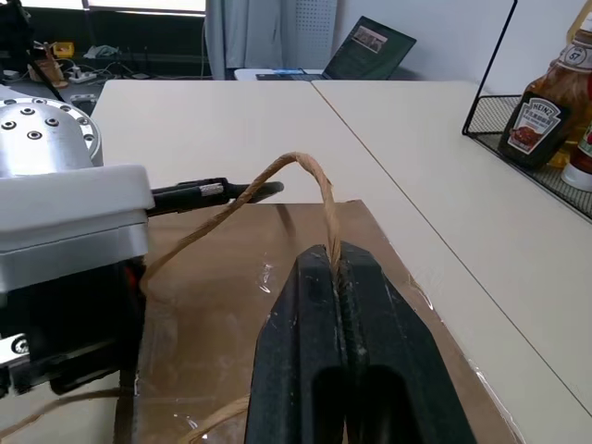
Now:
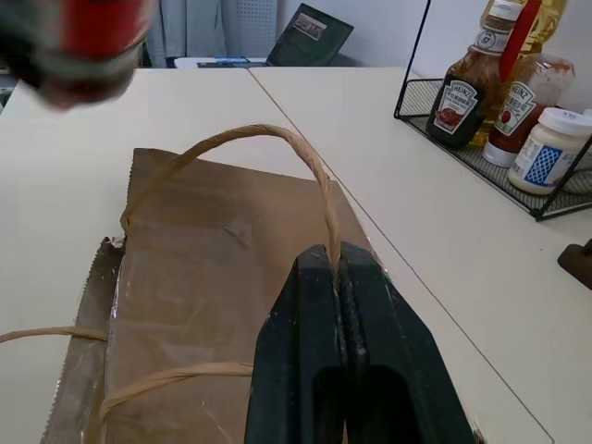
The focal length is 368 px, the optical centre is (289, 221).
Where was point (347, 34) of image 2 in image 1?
[409, 47]
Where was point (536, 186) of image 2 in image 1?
out of view
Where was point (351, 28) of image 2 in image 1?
[414, 41]
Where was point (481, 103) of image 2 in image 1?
[564, 122]
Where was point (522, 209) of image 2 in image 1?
out of view
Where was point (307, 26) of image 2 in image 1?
[367, 39]
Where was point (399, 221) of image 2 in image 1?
[473, 245]
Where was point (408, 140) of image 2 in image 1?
[478, 158]
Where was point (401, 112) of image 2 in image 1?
[470, 129]
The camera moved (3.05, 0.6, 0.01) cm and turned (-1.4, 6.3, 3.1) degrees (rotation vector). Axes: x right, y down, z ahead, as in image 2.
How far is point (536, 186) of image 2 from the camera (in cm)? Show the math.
Same point in image 1: out of view, so can't triangulate
Depth ≈ 44.8 cm
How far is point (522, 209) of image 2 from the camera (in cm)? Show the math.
Same point in image 1: out of view, so can't triangulate
Depth ≈ 43.9 cm
